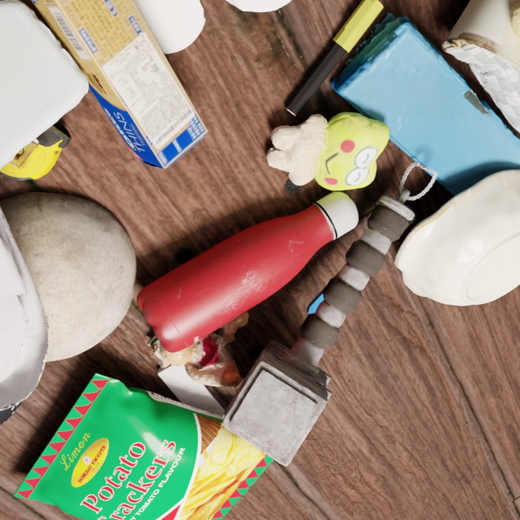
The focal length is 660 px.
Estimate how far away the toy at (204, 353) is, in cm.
70.9
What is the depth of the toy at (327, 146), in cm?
64.2
